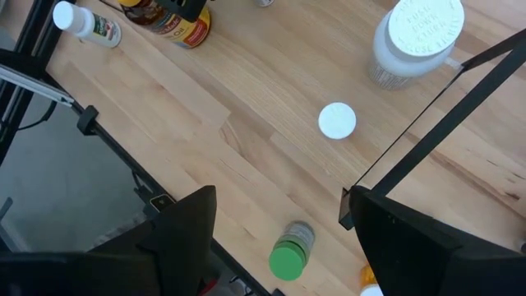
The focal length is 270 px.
Counting pixel rows from the top of the image, which of the large white cap at (426, 20) or the green cap at (288, 259) has the lower row index?
(1) the large white cap
(2) the green cap

1

Suppose someone at the camera is told the large white cap at (426, 20) is rightward of the green cap at (288, 259). Were they told the truth?
(1) no
(2) yes

2

Suppose each object is pasted where the other one was. Is the large white cap at (426, 20) now to the left or right of the green cap at (288, 259)?
(1) right
(2) left

2

